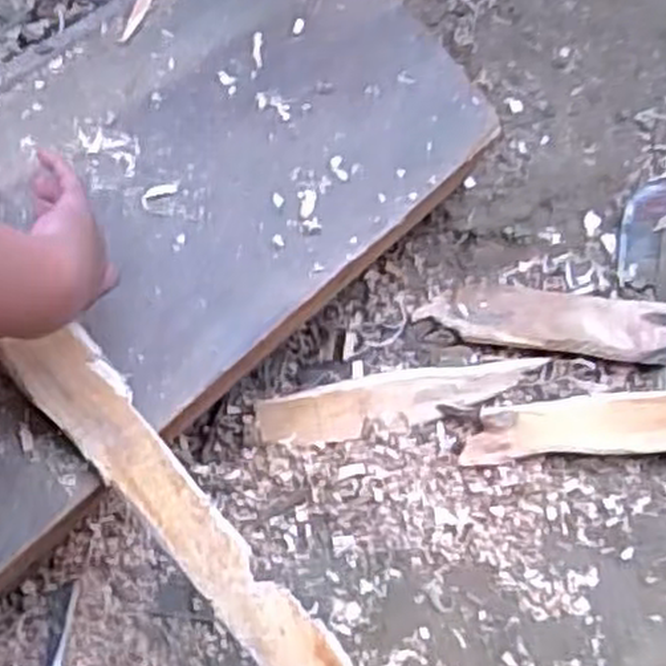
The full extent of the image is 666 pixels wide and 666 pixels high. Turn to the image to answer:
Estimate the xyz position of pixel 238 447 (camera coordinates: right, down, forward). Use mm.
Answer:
(-89, 107, 839)

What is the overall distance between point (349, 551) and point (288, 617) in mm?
178

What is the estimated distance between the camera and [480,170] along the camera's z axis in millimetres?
881

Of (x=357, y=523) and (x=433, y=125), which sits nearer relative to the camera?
(x=433, y=125)

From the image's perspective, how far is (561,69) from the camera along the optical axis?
91.5 centimetres

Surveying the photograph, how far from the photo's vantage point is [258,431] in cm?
83.4

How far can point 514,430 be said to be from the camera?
0.868 meters

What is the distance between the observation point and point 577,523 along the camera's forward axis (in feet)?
2.861

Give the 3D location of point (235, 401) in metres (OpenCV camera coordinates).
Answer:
(-0.093, 0.065, 0.852)

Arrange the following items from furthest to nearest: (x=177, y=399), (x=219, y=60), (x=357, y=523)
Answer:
(x=357, y=523), (x=219, y=60), (x=177, y=399)

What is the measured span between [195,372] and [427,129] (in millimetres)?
282

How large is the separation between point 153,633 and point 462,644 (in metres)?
0.271

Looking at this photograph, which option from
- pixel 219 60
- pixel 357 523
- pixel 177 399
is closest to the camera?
pixel 177 399

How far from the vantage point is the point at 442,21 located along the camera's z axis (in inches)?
35.56

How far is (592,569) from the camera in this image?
2.761 ft

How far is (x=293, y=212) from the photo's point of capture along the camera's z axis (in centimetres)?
71.7

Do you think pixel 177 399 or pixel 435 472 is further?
pixel 435 472

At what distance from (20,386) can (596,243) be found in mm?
596

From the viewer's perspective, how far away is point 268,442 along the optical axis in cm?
83.7

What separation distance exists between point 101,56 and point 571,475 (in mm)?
577

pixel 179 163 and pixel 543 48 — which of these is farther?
pixel 543 48

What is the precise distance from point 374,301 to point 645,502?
32.1cm

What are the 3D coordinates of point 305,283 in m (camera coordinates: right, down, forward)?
(-0.022, -0.038, 0.703)
